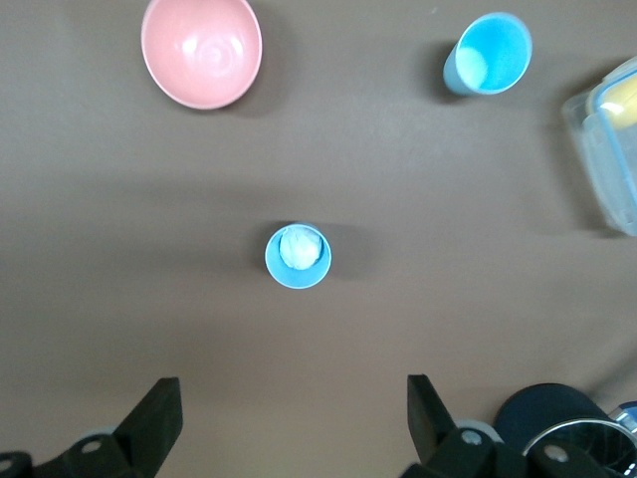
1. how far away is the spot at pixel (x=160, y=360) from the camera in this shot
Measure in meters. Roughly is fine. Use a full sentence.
From the look of it, the spot at pixel (x=160, y=360) is 0.57 metres from the camera.
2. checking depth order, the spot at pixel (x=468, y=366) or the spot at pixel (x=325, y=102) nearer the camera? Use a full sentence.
Between the spot at pixel (x=325, y=102) and the spot at pixel (x=468, y=366), the nearer to the camera turns out to be the spot at pixel (x=325, y=102).
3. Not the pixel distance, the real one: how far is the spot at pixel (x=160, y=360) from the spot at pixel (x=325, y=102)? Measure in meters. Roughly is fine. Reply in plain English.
Straight-line distance, the spot at pixel (x=160, y=360) to the spot at pixel (x=325, y=102): 0.44 metres.
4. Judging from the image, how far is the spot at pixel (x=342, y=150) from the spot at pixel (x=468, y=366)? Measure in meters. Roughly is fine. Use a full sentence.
The 3D distance between the spot at pixel (x=342, y=150) and the spot at pixel (x=468, y=366) comes to 0.36 metres.
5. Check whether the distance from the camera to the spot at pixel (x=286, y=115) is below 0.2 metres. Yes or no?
No.
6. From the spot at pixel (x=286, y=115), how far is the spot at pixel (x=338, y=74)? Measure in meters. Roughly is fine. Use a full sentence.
The 3D distance between the spot at pixel (x=286, y=115) and the spot at pixel (x=338, y=74) comes to 0.08 metres.
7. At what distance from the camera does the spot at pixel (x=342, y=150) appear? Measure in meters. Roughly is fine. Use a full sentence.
Relative to the camera, the spot at pixel (x=342, y=150) sits at a depth of 0.50 metres.
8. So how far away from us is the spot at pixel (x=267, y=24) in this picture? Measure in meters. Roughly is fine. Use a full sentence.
Looking through the camera, the spot at pixel (x=267, y=24) is about 0.46 metres away.
